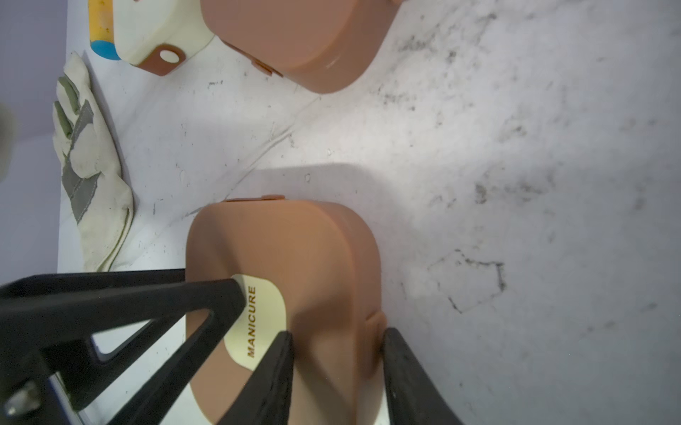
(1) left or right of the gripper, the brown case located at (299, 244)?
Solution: Left.
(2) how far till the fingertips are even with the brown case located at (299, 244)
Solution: 0.6 in.
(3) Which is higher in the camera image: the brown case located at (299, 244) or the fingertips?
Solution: The brown case located at (299, 244).
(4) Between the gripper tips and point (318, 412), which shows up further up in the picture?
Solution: The gripper tips.
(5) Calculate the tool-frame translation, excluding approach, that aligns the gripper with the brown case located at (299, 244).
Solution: Left: 0.6 in, up: 1.3 in.
